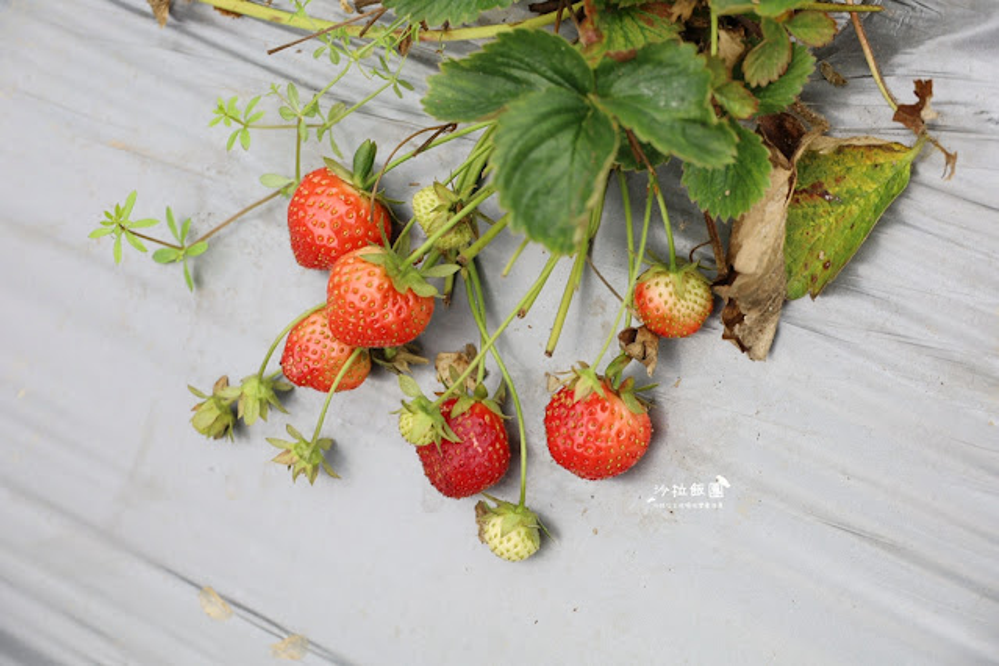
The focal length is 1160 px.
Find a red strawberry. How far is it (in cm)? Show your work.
Location: (377, 299)
Edges: (330, 279), (429, 322)
Size in pixels = √((429 - 330)² + (322 - 279)²) = 108 px
Physical size ≈ 3.2 cm
Distance from the camera = focal length · physical size / size in pixels = 1160 · 3.2 / 108 = 34.4 cm
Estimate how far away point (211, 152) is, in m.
0.419
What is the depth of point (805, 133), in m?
0.342
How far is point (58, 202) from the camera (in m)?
0.437
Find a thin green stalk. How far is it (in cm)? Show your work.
Location: (501, 365)
Edges: (469, 264), (522, 505)
Size in pixels = √((522 - 469)² + (505 - 264)²) = 247 px
Physical size ≈ 7.8 cm
Distance from the camera = focal length · physical size / size in pixels = 1160 · 7.8 / 247 = 36.6 cm
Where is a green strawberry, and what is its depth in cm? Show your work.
Location: (673, 300)
Edges: (635, 296), (713, 304)
Size in pixels = √((713 - 635)² + (304 - 296)²) = 78 px
Physical size ≈ 2.3 cm
Distance from the camera = focal length · physical size / size in pixels = 1160 · 2.3 / 78 = 34.2 cm
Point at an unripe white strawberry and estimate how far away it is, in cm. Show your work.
Location: (508, 530)
Edges: (476, 507), (537, 549)
Size in pixels = √((537 - 476)² + (549 - 507)²) = 74 px
Physical size ≈ 2.4 cm
Distance from the camera = focal length · physical size / size in pixels = 1160 · 2.4 / 74 = 37.6 cm
